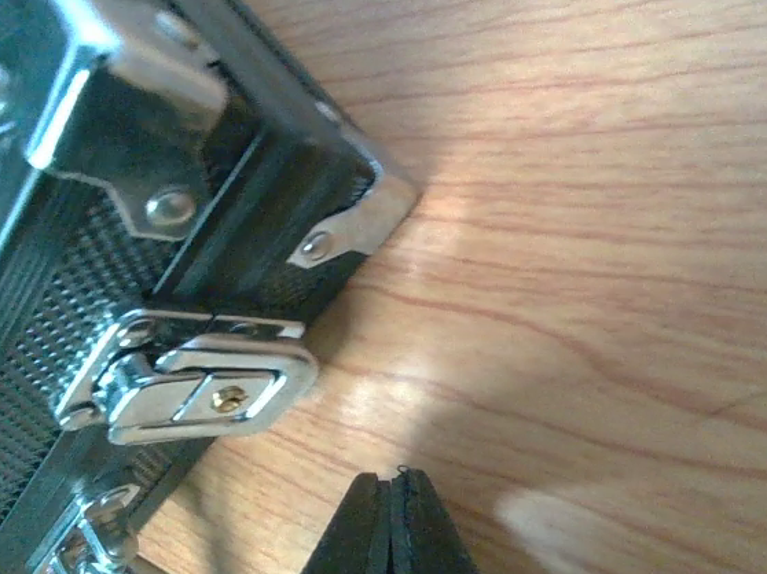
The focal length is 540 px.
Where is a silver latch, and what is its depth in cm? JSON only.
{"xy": [168, 375], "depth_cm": 8.0}
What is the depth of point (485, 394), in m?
0.092
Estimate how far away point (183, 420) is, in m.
0.089
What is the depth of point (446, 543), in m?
0.066
